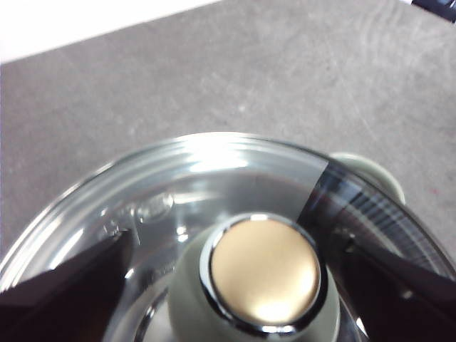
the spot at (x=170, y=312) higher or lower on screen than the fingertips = lower
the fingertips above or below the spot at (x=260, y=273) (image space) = above
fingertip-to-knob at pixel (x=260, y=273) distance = 1 inch
